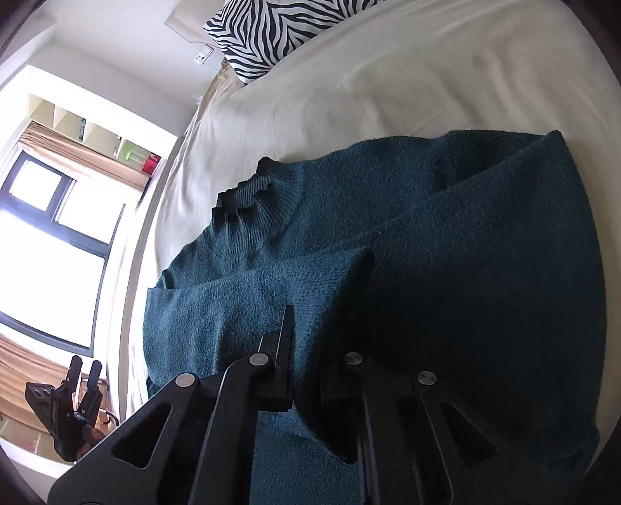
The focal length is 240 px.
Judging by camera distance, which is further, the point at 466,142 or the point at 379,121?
the point at 379,121

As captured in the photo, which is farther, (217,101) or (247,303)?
(217,101)

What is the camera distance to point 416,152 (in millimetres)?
118

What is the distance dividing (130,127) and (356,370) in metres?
1.965

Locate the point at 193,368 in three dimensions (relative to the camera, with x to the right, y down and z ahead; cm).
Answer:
(-10.3, 10.8, 18.7)

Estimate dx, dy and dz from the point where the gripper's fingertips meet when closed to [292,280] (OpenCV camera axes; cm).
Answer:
(-0.9, -2.0, 0.8)

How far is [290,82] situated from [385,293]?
1.034 ft

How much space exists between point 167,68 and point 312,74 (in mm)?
1722

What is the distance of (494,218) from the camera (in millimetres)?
81

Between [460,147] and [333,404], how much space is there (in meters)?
0.129

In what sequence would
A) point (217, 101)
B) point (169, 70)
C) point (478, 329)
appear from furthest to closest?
1. point (169, 70)
2. point (217, 101)
3. point (478, 329)

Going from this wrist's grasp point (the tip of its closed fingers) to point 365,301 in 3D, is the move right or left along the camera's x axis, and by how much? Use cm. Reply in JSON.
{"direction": "right", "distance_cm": 2.8}

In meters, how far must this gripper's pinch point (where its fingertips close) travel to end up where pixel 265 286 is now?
0.041

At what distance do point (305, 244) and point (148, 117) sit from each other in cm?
179.8

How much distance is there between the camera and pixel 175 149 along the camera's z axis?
1353mm

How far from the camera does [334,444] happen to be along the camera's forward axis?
0.272 ft

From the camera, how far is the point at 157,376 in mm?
225

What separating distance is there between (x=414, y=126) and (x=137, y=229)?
1.561 meters

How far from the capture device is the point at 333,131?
0.177 metres

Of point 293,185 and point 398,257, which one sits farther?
point 293,185

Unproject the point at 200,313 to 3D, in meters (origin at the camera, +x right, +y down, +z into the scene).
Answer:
(-0.098, 0.059, 0.207)

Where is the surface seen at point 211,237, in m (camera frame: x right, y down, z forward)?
(-0.102, -0.014, 0.251)

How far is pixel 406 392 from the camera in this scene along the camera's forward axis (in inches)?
2.44

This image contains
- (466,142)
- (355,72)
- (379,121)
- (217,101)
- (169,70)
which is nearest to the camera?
(466,142)

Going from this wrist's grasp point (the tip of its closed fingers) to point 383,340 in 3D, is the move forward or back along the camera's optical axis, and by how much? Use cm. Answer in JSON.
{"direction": "back", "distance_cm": 2.6}

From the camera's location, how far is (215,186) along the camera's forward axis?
305 millimetres

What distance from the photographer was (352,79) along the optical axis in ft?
0.613
